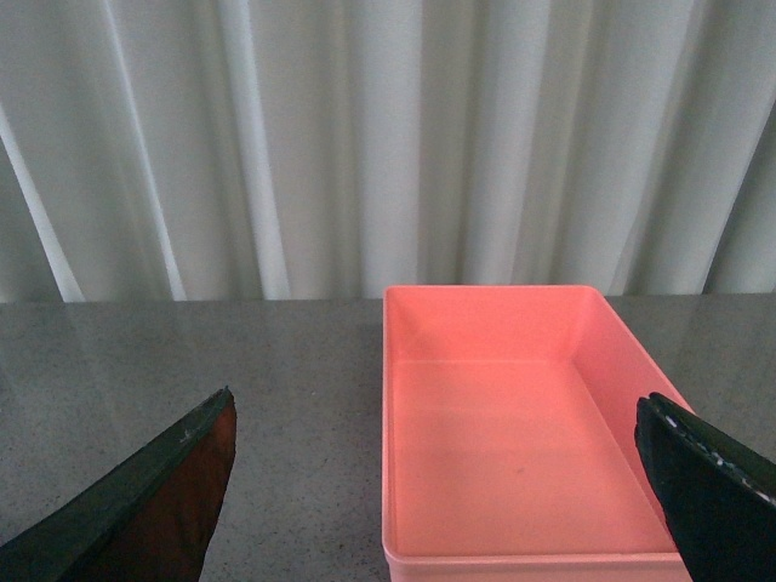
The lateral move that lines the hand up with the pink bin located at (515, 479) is 107 millimetres right.
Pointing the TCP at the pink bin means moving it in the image down.
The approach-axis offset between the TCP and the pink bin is 219 millimetres.
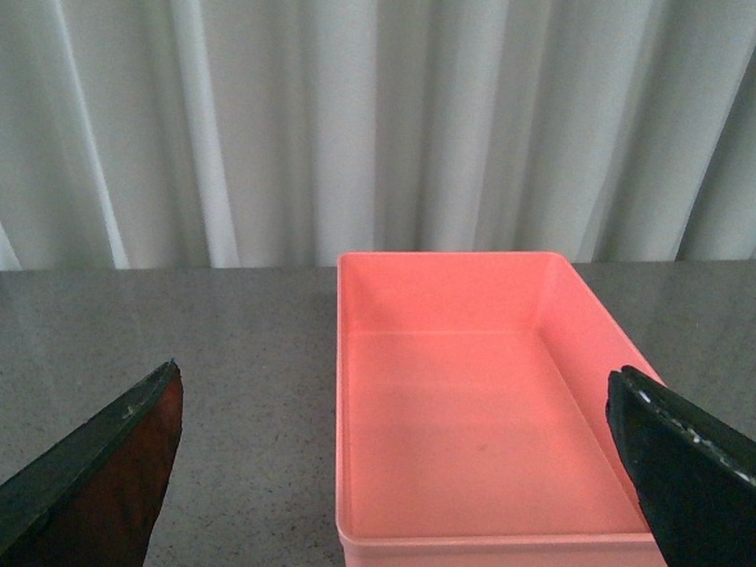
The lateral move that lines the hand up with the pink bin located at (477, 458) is 105 millimetres right.
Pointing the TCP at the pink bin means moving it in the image down.
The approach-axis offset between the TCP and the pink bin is 220 millimetres.
